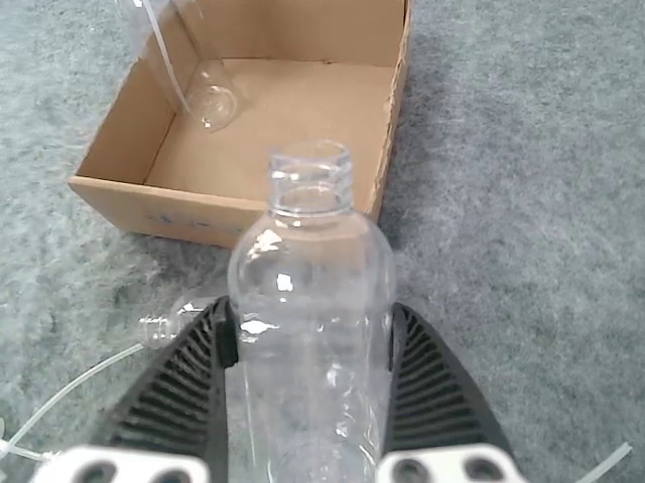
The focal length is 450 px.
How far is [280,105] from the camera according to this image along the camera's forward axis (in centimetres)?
30.2

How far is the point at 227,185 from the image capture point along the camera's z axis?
0.28m

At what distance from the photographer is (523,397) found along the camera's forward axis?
0.662 feet

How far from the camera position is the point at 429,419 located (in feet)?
0.29

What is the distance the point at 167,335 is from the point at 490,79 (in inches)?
9.54

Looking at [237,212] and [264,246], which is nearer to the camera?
[264,246]

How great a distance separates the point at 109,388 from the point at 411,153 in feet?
0.69

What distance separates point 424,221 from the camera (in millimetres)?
247

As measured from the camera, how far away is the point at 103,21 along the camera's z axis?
0.38m

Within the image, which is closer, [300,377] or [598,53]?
[300,377]

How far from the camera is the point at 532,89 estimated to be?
274 mm

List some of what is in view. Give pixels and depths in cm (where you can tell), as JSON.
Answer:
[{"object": "uncapped bottle", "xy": [307, 253]}, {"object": "cardboard box", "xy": [122, 199], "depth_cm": 23.1}]

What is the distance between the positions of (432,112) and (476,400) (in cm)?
22.1

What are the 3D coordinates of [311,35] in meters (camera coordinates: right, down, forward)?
(-0.013, -0.134, 0.295)

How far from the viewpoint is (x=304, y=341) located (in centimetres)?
12.5

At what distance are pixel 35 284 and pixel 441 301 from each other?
0.776 feet

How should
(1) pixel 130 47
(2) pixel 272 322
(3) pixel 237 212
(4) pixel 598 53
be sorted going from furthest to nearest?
(1) pixel 130 47, (4) pixel 598 53, (3) pixel 237 212, (2) pixel 272 322

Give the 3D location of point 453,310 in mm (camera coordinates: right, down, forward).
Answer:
(60, 33, 224)
